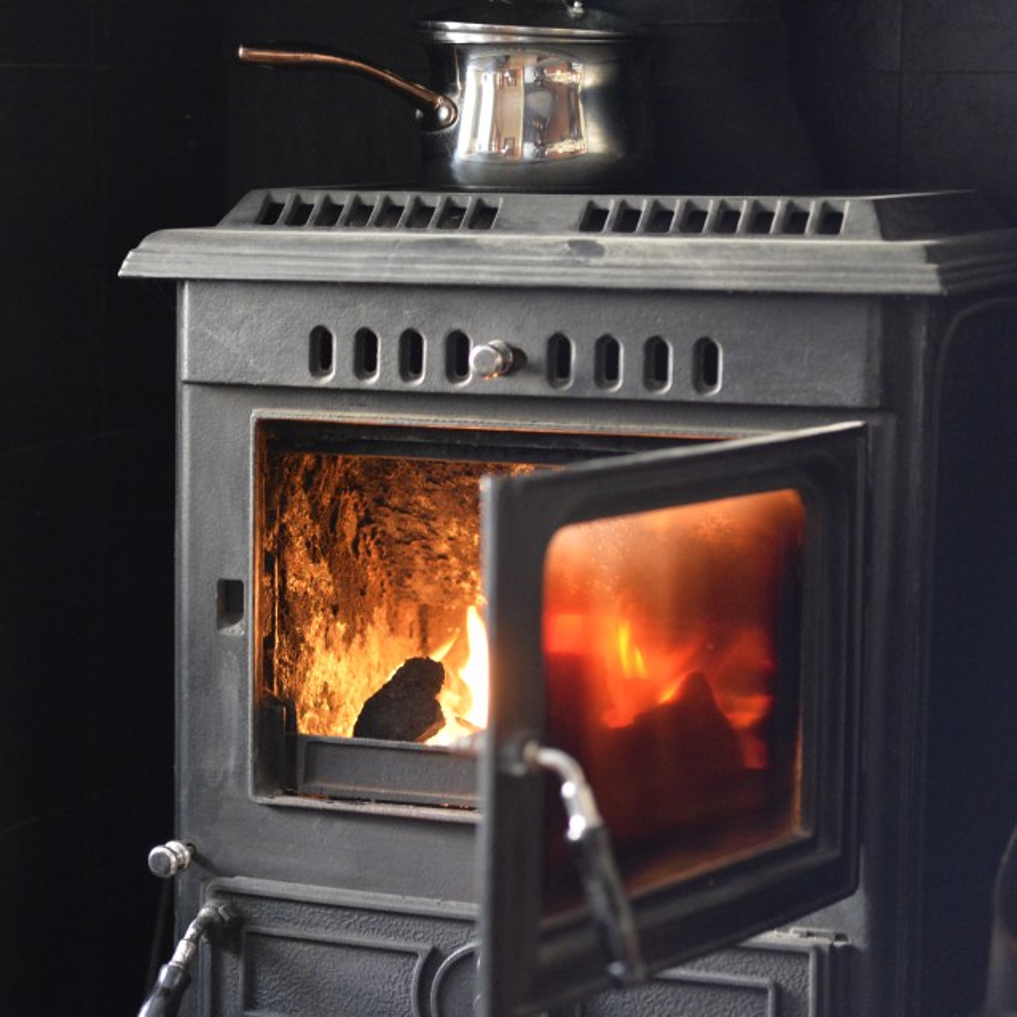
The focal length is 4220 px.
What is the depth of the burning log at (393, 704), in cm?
306.0
